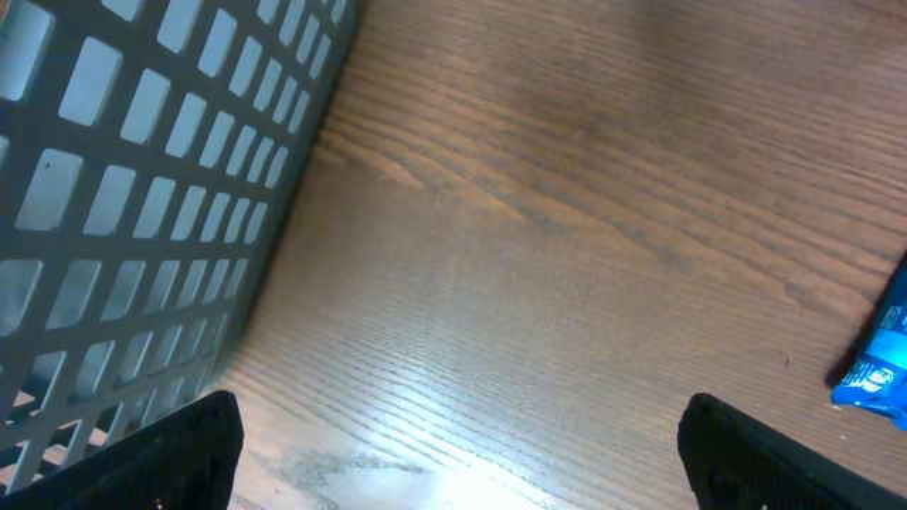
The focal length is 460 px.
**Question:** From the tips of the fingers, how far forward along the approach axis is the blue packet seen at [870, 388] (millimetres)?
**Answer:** 134 millimetres

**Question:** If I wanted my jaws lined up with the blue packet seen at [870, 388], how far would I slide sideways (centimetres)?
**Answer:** right: 24.2 centimetres

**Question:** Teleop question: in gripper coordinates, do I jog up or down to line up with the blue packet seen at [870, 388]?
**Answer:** down

